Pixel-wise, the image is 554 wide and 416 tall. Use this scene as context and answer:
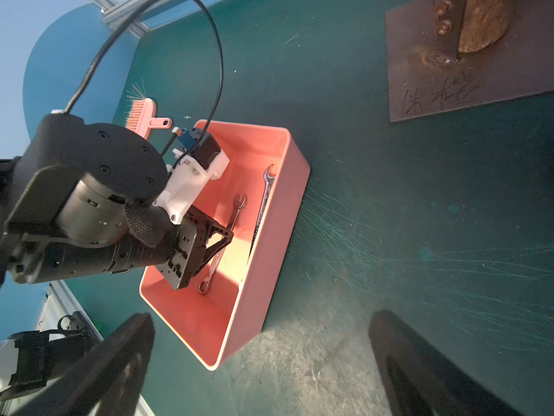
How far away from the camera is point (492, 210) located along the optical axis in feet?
0.724

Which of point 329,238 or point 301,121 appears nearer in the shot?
point 329,238

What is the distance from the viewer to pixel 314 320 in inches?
10.61

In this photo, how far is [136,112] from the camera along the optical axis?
22.27 inches

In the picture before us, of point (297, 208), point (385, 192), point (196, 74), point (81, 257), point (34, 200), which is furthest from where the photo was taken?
point (196, 74)

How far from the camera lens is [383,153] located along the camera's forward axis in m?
0.270

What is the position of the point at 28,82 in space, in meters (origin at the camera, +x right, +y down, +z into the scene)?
(-0.638, -0.300, 0.526)

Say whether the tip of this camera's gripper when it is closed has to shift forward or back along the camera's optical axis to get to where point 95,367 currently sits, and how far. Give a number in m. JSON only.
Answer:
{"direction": "back", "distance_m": 0.033}

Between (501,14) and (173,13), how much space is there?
67.1cm

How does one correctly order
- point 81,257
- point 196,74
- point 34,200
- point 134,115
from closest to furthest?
point 34,200 < point 81,257 < point 196,74 < point 134,115

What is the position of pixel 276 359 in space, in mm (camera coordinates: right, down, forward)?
(-3, 166, 281)

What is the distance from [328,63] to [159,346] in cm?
48.3

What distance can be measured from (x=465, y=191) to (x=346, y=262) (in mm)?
123

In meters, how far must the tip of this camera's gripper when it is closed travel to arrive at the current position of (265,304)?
0.196

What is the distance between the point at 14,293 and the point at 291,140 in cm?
84.8

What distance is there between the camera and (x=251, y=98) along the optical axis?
1.264 ft

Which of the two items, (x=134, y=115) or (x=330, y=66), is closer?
(x=330, y=66)

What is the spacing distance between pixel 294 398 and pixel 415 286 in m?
0.169

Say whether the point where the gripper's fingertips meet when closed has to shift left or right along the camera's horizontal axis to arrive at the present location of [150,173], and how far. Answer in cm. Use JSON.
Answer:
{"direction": "left", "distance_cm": 7.9}

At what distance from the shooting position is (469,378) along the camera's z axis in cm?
7.0

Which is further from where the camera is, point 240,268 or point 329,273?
point 240,268

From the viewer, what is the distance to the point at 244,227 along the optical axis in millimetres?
337

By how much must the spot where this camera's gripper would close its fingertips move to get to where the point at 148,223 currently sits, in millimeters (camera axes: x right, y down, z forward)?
(-88, -37, 71)

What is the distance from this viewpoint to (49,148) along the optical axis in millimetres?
118

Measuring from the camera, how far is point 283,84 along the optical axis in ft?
1.178

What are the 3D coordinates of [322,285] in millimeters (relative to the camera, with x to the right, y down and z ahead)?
(50, 81, 273)

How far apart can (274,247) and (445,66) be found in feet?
0.831
